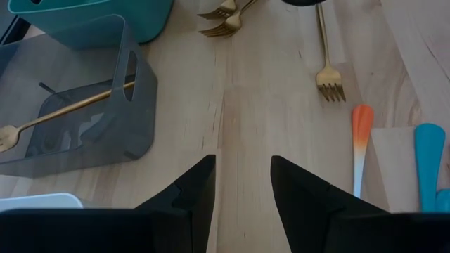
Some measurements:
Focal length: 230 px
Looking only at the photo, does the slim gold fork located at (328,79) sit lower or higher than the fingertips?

Higher.

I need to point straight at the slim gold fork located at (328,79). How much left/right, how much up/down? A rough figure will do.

Right 95 millimeters, up 23 millimeters.

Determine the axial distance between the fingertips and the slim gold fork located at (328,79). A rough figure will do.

142 millimeters.

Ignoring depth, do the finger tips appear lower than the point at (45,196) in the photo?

No.

